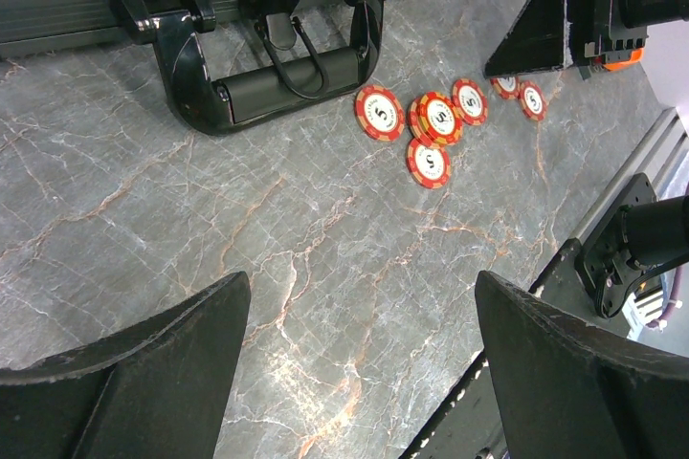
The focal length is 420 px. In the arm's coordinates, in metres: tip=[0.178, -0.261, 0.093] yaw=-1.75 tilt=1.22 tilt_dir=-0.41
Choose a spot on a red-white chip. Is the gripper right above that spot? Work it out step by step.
Red-white chip: at (427, 160)
Spot straight below the gripper: (276, 302)
Offset right in the image ≈ 0.103 m
Offset up in the image ≈ 0.105 m
Image right, in the arm's axes = (cos(yaw), sin(yaw)) = (cos(-1.75), sin(-1.75)) = (-0.178, -0.984)
Image up, in the arm's axes = (-sin(yaw), cos(yaw)) = (0.984, -0.178)
Move = offset right * image right + offset up * image up = 0.103 * (-0.178, -0.984) + 0.105 * (0.984, -0.178) = (0.085, -0.120) m
New position = tip + move = (0.178, -0.261) + (0.085, -0.120) = (0.263, -0.381) m
Length of the move = sqrt(0.085^2 + (-0.120)^2) = 0.147 m
Lined up (within 0.02 m)? 0.147 >= 0.02, so no
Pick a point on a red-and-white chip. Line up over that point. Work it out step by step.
Red-and-white chip: at (531, 98)
Spot straight below the gripper: (276, 302)
Offset right in the image ≈ 0.236 m
Offset up in the image ≈ 0.201 m
Image right, in the arm's axes = (cos(yaw), sin(yaw)) = (cos(-1.75), sin(-1.75)) = (-0.178, -0.984)
Image up, in the arm's axes = (-sin(yaw), cos(yaw)) = (0.984, -0.178)
Move = offset right * image right + offset up * image up = 0.236 * (-0.178, -0.984) + 0.201 * (0.984, -0.178) = (0.156, -0.268) m
New position = tip + move = (0.178, -0.261) + (0.156, -0.268) = (0.334, -0.529) m
Length of the move = sqrt(0.156^2 + (-0.268)^2) = 0.310 m
Already lined up (within 0.02 m)? 0.310 >= 0.02, so no
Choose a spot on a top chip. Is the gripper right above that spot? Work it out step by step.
Top chip: at (379, 110)
Spot straight below the gripper: (276, 302)
Offset right in the image ≈ 0.062 m
Offset up in the image ≈ 0.130 m
Image right, in the arm's axes = (cos(yaw), sin(yaw)) = (cos(-1.75), sin(-1.75)) = (-0.178, -0.984)
Image up, in the arm's axes = (-sin(yaw), cos(yaw)) = (0.984, -0.178)
Move = offset right * image right + offset up * image up = 0.062 * (-0.178, -0.984) + 0.130 * (0.984, -0.178) = (0.117, -0.084) m
New position = tip + move = (0.178, -0.261) + (0.117, -0.084) = (0.295, -0.345) m
Length of the move = sqrt(0.117^2 + (-0.084)^2) = 0.144 m
Lined up (within 0.02 m)? 0.144 >= 0.02, so no
